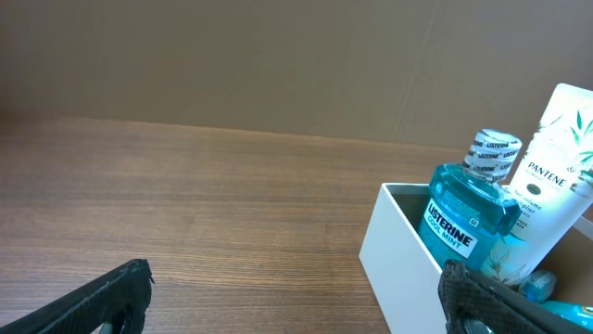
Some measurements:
So how far away from us is the tube @ (556, 176) in this picture, in inches? Answer in JSON.

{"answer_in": 10}

So how far away from us is the bottle @ (463, 223) in this picture, in inches? Answer in JSON.

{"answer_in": 10}

Which way to the bottle @ (463, 223) from the tool tip, left or right? Answer in JSON.

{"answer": "right"}

From the jaws, how far left or right is the tube @ (556, 176), in inches? Answer in JSON. Positive means right.

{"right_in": 8}

